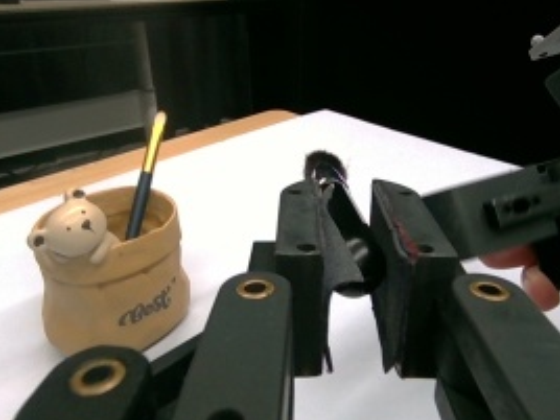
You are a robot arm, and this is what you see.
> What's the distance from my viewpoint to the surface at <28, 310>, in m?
0.307 m.
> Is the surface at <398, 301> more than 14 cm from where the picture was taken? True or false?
False.
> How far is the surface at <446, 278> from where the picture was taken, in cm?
7.6 cm.
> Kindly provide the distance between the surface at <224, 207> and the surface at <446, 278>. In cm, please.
35.7 cm.
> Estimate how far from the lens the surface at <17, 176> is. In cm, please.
194.2 cm.
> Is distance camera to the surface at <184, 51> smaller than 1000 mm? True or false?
False.
